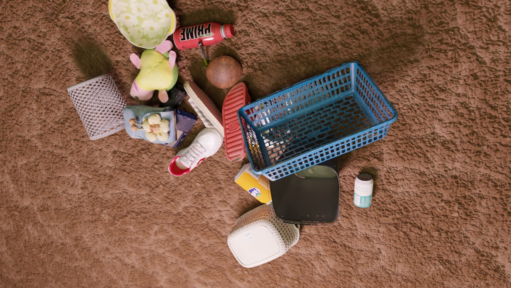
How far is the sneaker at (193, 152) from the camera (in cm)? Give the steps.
Opposite edges: (172, 175), (218, 131)
Actual span across the line of sight ≈ 21.5 cm
Apparent span = sqrt((218 - 172)^2 + (175 - 131)^2) = 64 px
Focal length ≈ 370 px
Distance from the camera = focal length * actual span / apparent span = 370 * 21.5 / 64 = 124.3 cm
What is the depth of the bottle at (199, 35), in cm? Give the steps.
Opposite edges: (173, 40), (234, 29)
Actual span across the line of sight ≈ 17.8 cm
Apparent span = sqrt((234 - 173)^2 + (40 - 29)^2) = 62 px
Distance from the camera = focal length * actual span / apparent span = 370 * 17.8 / 62 = 106.2 cm
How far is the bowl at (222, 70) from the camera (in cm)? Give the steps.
Opposite edges: (206, 72), (242, 72)
Actual span across the line of sight ≈ 10.9 cm
Apparent span = 242 - 206 = 36 px
Distance from the camera = focal length * actual span / apparent span = 370 * 10.9 / 36 = 112.0 cm
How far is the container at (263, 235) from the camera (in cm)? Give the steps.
Opposite edges: (235, 257), (299, 225)
Actual span across the line of sight ≈ 25.2 cm
Apparent span = sqrt((299 - 235)^2 + (257 - 225)^2) = 72 px
Distance from the camera = focal length * actual span / apparent span = 370 * 25.2 / 72 = 129.5 cm
